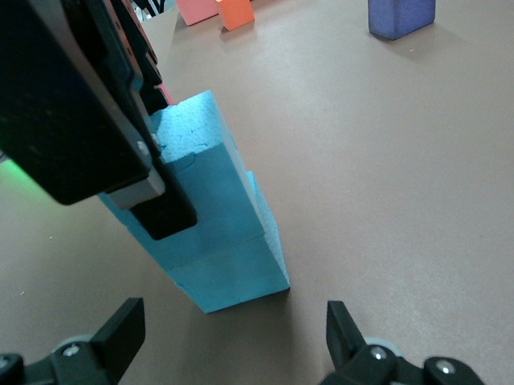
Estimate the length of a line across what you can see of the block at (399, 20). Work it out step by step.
True size: about 8.0 cm
Opposite edges: (369, 20), (434, 20)
Apparent size = 434 - 369 = 65 px
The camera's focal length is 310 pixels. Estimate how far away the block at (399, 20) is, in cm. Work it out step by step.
Depth = focal length * true size / apparent size = 310 * 8.0 / 65 = 38.2 cm
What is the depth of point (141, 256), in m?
0.272
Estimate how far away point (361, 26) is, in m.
0.459
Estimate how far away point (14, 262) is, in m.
0.327
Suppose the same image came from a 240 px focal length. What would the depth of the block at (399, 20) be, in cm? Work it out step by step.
Depth = focal length * true size / apparent size = 240 * 8.0 / 65 = 29.5 cm
